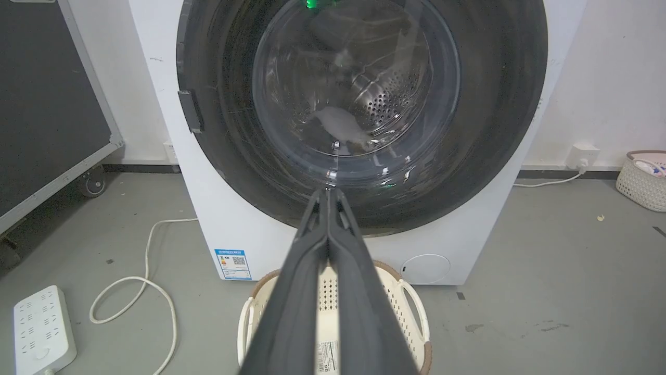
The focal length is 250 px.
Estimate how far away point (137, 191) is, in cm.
102.7
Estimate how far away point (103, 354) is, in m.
0.518
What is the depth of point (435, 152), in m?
0.404
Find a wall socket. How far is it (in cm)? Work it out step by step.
Position in the image: (584, 151)
Opposite edges: (576, 169), (589, 143)
Span in the image = √((589 − 576)² + (169 − 143)²) = 29 px
True span ≈ 11.2 cm
Depth = focal length × true span ÷ span in the image = 250 × 11.2 ÷ 29 = 96.6 cm
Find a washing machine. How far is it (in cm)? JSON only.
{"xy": [375, 98], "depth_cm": 42.2}
